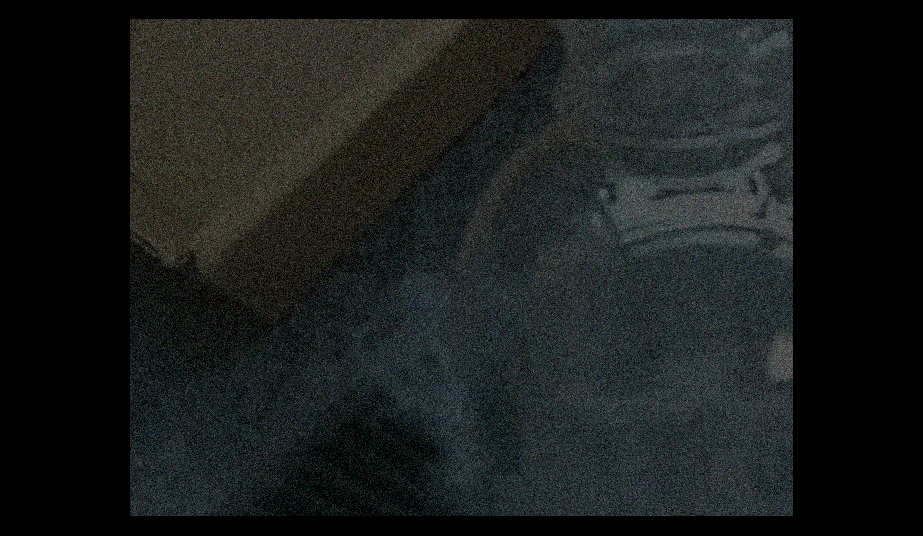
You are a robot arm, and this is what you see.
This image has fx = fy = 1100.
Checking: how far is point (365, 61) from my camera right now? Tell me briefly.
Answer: The camera sees point (365, 61) at a depth of 0.214 m.
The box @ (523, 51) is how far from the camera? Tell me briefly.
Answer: Relative to the camera, the box @ (523, 51) sits at a depth of 0.199 m.
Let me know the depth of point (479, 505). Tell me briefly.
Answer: The z-distance from the camera to point (479, 505) is 0.110 m.
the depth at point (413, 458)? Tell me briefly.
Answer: The camera is separated from point (413, 458) by 0.109 m.
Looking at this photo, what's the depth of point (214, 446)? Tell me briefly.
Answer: Along the camera's viewing axis, point (214, 446) is 0.199 m out.
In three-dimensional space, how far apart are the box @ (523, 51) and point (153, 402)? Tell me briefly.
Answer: The distance from the box @ (523, 51) to point (153, 402) is 0.090 m.
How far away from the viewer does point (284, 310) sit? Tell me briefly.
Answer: The camera sees point (284, 310) at a depth of 0.200 m.
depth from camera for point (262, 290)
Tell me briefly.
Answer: In this image, the depth of point (262, 290) is roughly 0.185 m.
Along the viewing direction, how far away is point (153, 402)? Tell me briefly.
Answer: Point (153, 402) lies at roughly 0.202 m from the camera.
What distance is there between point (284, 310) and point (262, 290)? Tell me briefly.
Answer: The actual distance between point (284, 310) and point (262, 290) is close to 0.015 m.
